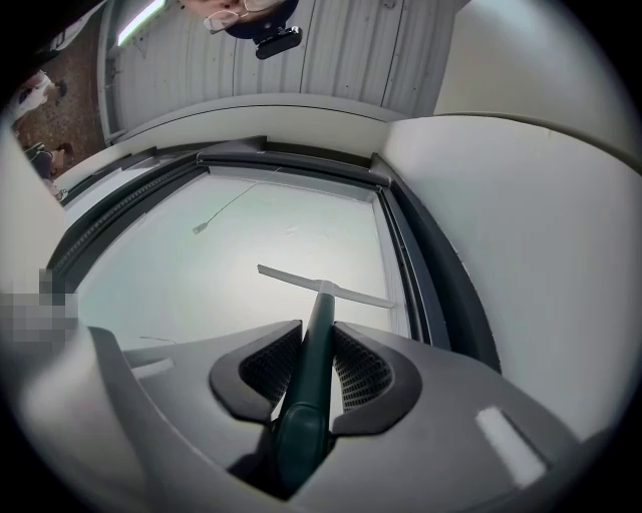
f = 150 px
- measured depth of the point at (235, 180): 21.0 in.
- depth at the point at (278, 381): 2.7 in.
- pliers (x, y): Not in frame.
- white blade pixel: (326, 289)
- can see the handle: YES.
